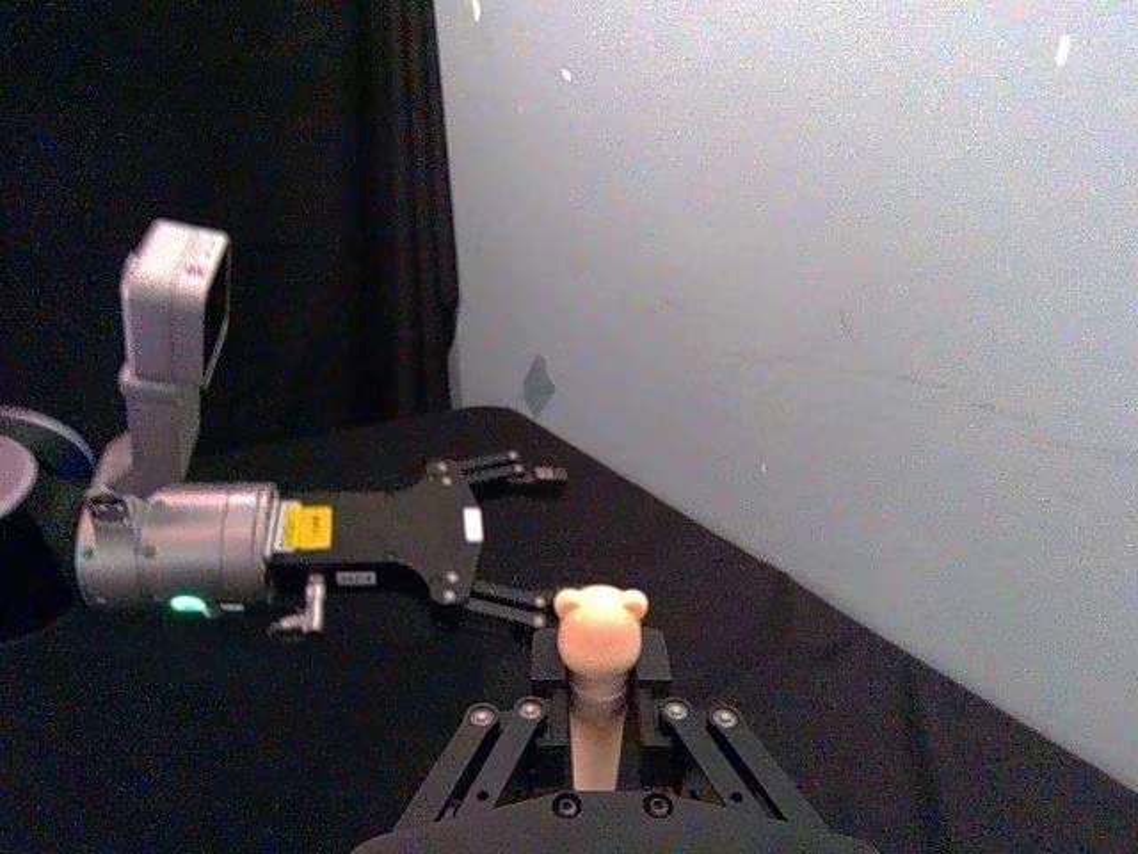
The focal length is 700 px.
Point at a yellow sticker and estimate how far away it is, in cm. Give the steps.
Position in the image: (306, 523)
Endpoints: (285, 528), (331, 528)
Apparent size = 331 - 285 = 46 px
Actual size ≈ 2.1 cm
Depth = focal length × actual size / apparent size = 700 × 2.1 / 46 = 32.0 cm
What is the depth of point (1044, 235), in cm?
35.9
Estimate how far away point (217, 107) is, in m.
0.772
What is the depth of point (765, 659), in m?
0.451
